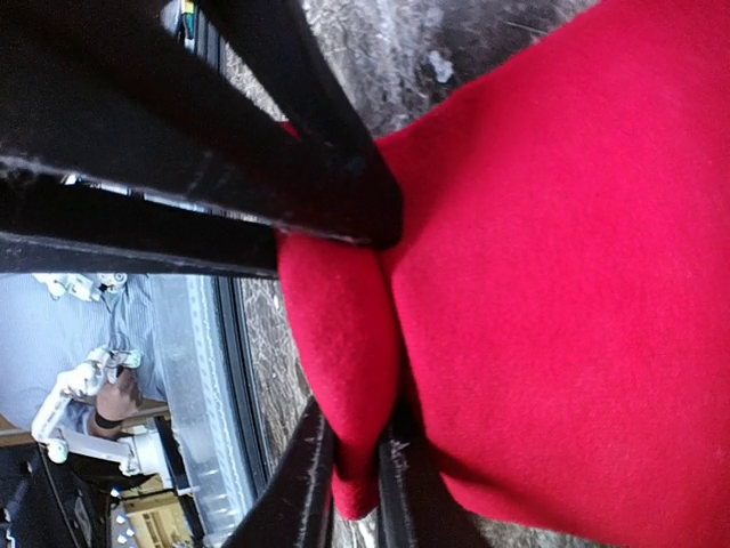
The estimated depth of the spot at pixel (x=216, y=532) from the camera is 0.411 m.
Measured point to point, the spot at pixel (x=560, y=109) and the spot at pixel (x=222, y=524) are 0.453 m apart.
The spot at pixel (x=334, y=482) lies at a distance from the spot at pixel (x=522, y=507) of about 0.037 m.
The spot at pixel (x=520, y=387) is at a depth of 0.057 m.
